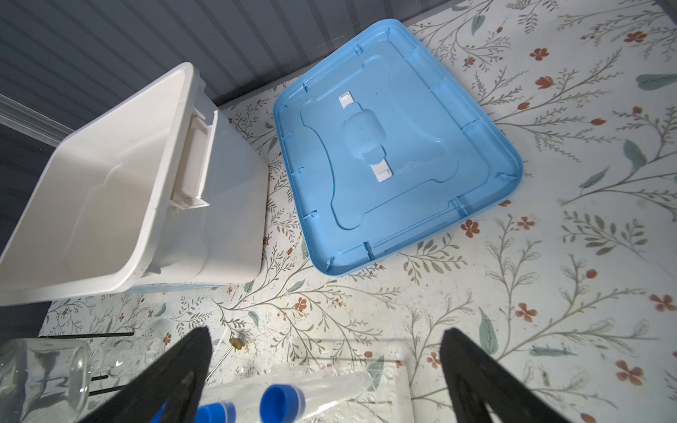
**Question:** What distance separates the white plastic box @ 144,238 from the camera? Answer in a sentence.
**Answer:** The white plastic box @ 144,238 sits about 18.4 cm away.

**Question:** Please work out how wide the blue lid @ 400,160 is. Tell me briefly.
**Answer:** 25.2 cm or so.

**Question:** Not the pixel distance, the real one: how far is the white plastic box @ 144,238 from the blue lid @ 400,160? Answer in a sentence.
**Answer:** I get 27.1 cm.

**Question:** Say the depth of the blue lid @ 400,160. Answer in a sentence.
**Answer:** It's 29.7 cm away.

